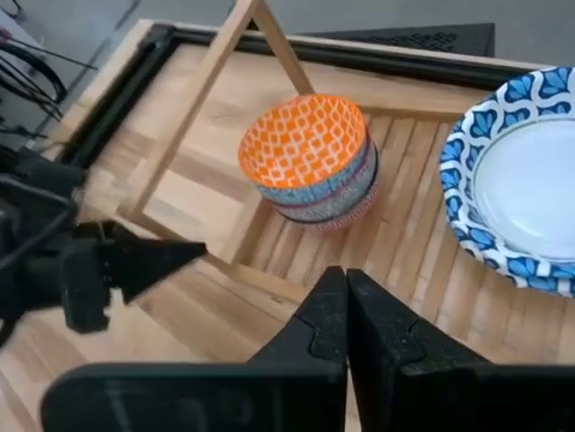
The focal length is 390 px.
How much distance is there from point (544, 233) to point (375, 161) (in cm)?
15.5

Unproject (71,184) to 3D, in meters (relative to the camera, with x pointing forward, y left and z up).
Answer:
(0.308, 0.165, 0.024)

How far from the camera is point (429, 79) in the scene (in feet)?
1.488

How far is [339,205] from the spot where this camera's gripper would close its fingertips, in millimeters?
240

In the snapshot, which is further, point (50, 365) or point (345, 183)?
point (50, 365)

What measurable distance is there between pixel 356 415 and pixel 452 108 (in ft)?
1.092

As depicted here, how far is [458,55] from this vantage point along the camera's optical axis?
445 mm

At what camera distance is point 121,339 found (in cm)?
49.1

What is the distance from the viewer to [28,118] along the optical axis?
4.731 ft

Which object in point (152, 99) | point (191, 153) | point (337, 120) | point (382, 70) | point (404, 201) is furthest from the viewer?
point (152, 99)

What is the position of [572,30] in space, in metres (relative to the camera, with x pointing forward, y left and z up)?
(1.174, -0.908, 0.591)

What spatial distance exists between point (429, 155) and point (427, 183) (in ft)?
0.114

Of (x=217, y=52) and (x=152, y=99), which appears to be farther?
(x=152, y=99)

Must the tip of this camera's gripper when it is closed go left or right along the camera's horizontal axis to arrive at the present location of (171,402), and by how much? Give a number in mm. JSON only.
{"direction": "left", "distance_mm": 28}

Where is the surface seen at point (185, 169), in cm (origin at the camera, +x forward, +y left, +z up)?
(58.4, 15.0, 6.8)

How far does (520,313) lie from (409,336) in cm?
30.9

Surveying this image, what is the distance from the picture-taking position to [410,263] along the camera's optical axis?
14.65 inches

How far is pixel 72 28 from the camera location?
3.487m

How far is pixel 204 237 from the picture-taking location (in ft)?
1.665

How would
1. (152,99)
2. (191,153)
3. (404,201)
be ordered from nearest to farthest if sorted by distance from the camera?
(404,201) → (191,153) → (152,99)

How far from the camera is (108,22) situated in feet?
10.608

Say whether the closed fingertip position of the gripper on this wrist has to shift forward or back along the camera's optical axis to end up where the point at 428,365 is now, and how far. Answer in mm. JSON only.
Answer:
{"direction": "back", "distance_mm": 53}

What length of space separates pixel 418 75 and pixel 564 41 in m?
1.082

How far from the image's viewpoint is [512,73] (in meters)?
0.401

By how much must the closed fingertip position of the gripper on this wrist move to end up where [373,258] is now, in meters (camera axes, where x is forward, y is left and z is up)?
(0.284, -0.070, -0.024)

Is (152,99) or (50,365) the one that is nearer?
(50,365)

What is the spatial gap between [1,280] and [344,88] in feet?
1.358
